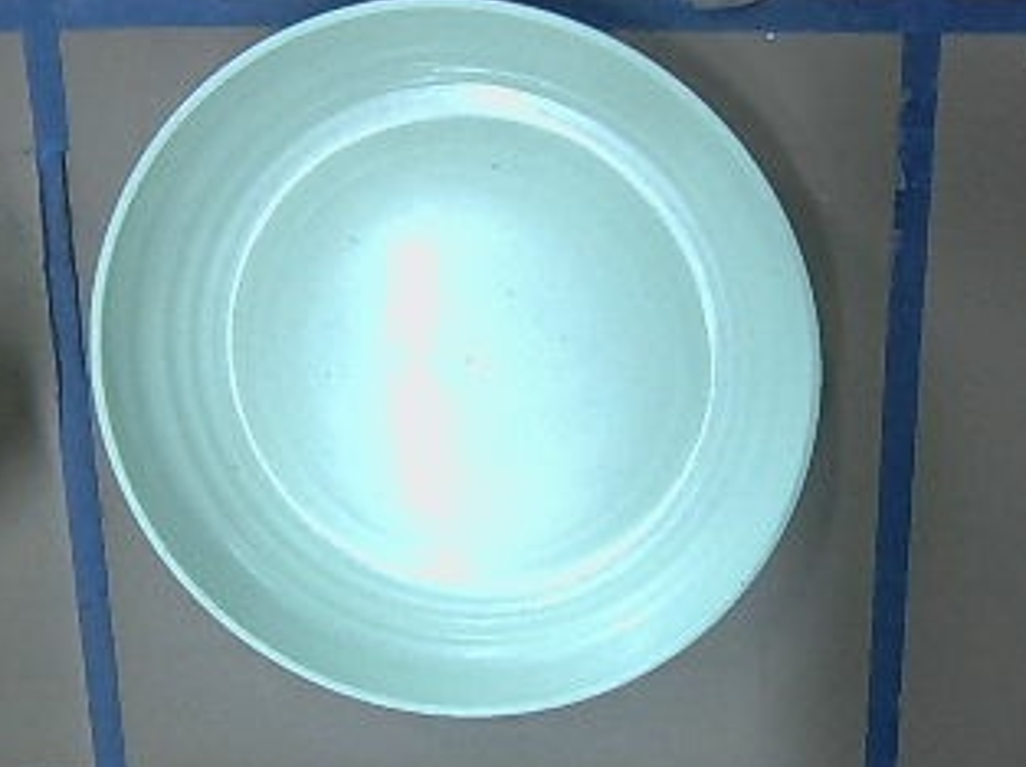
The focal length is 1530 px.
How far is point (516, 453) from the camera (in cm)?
43.6
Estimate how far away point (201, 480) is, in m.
0.433
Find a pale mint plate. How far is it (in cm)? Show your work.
Pixel: (457, 335)
Edge pixels: (93, 357), (817, 357)
Size in the image = 817 - 93 = 724 px
Actual size ≈ 19.6 cm
Distance from the camera = focal length × actual size / size in the image = 1530 × 19.6 / 724 = 41.4 cm
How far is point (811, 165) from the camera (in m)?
0.417
